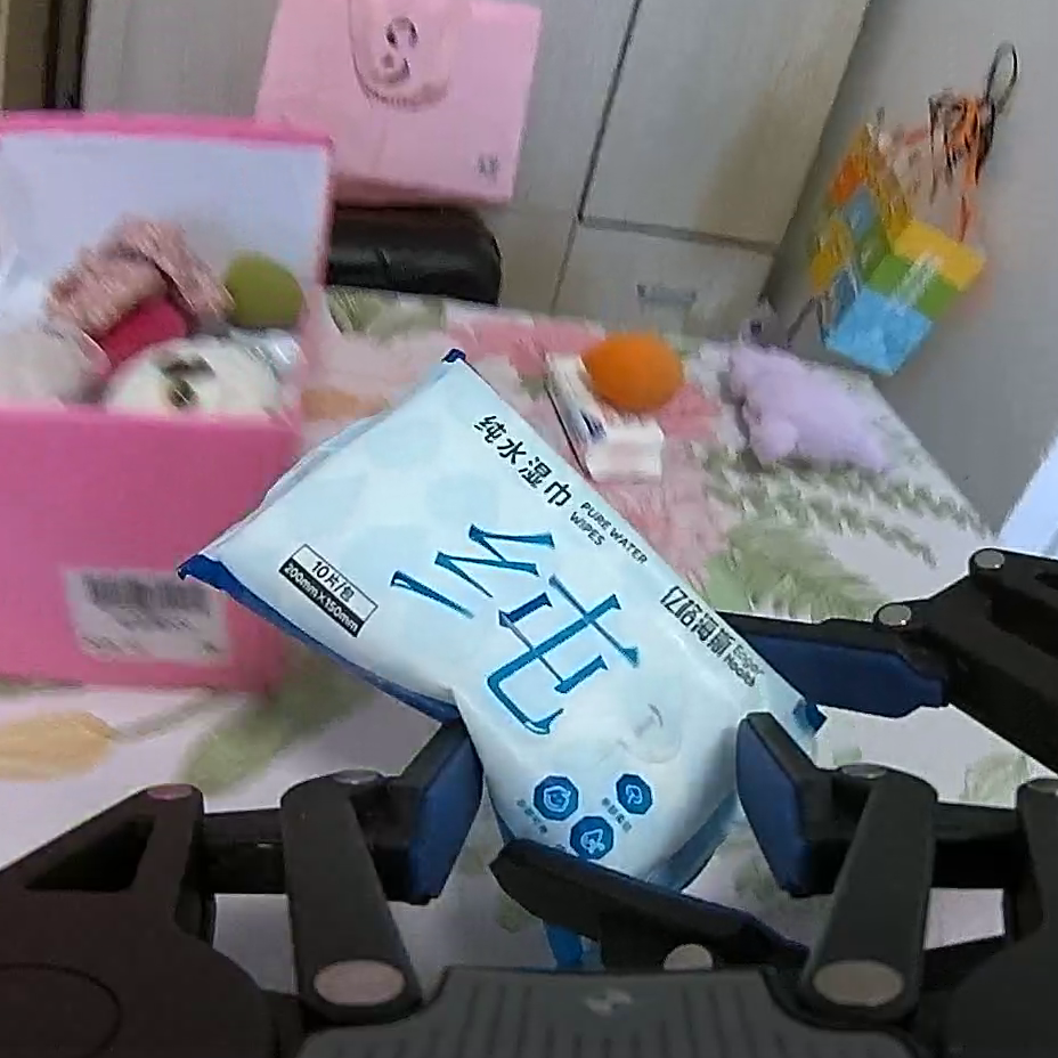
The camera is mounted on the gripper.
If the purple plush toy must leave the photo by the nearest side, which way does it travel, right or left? Right.
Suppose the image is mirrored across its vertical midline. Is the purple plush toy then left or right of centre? Left.
